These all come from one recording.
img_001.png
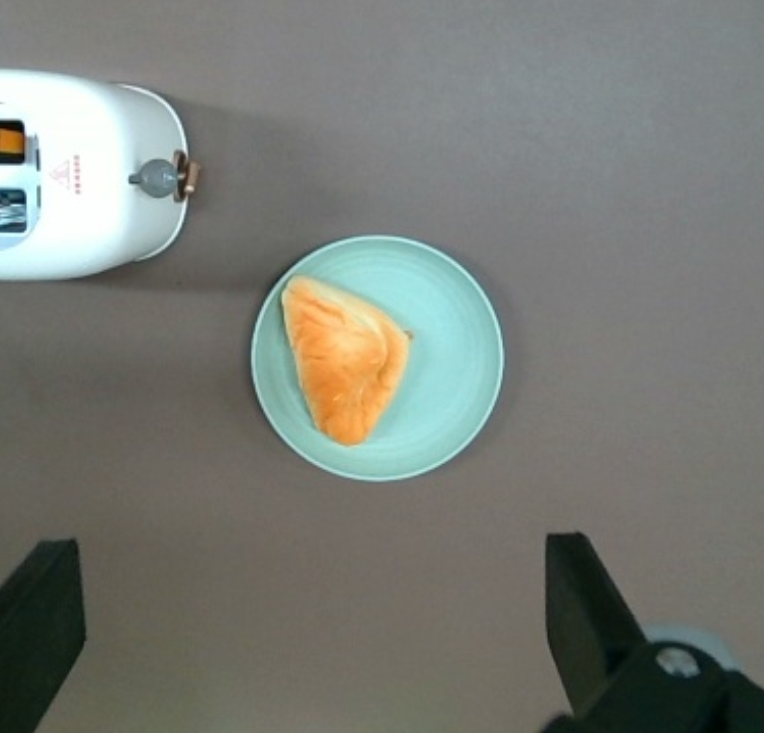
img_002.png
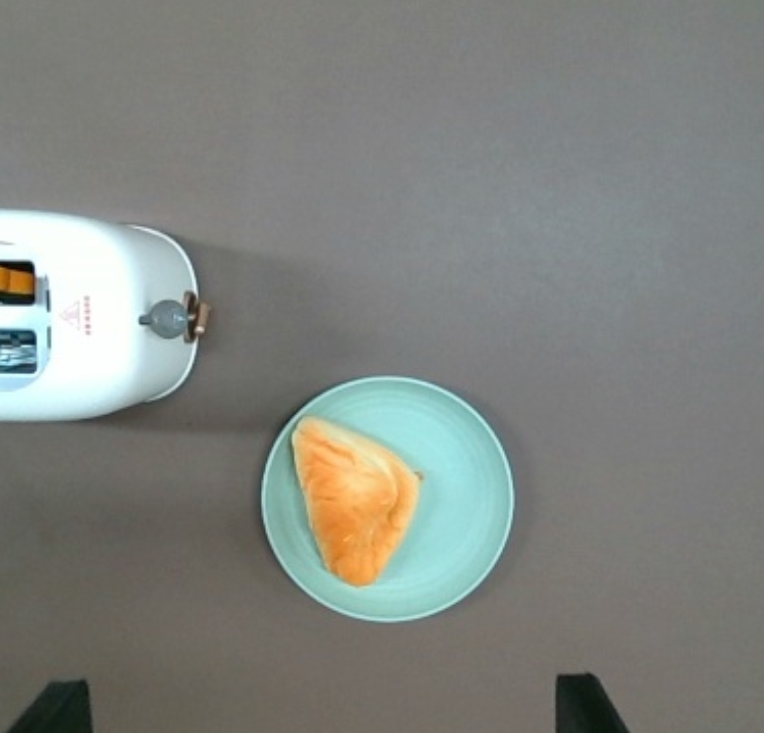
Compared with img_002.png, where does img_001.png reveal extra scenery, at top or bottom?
bottom
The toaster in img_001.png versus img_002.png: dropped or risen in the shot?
risen
